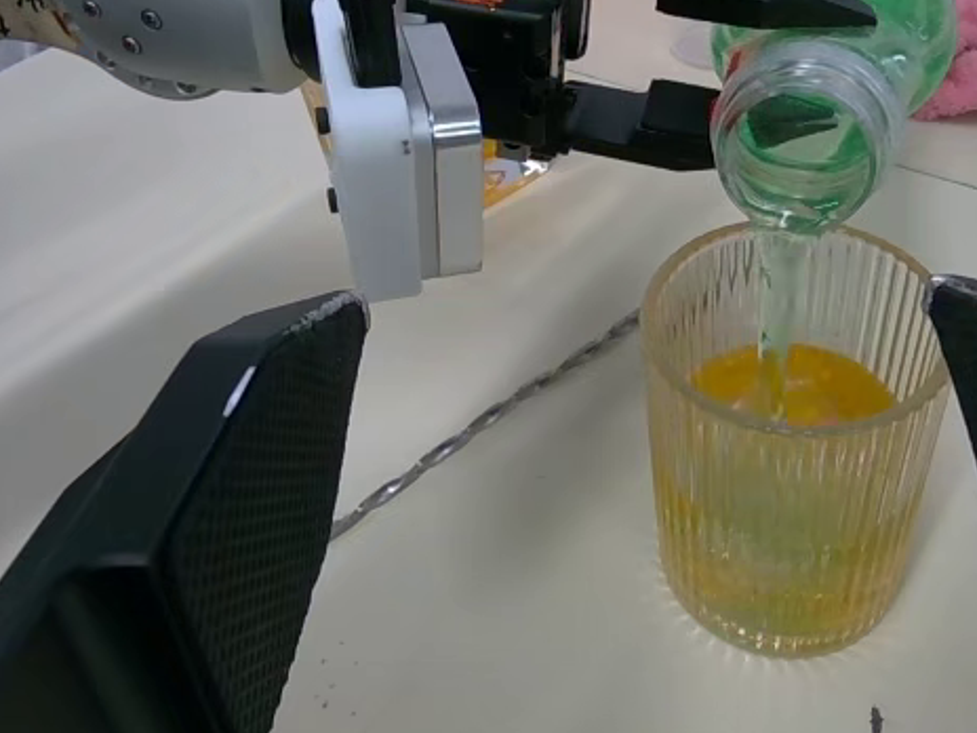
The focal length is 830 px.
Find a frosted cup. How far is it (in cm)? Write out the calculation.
Pixel: (786, 525)
Endpoints: (652, 449), (938, 429)
Apparent size = sqrt((938 - 652)^2 + (449 - 429)^2) = 287 px
Physical size: about 6.3 cm
Distance from the camera = focal length * physical size / apparent size = 830 * 6.3 / 287 = 18.2 cm
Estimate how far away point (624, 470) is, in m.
0.268
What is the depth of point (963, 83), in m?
0.385
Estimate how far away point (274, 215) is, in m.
0.404
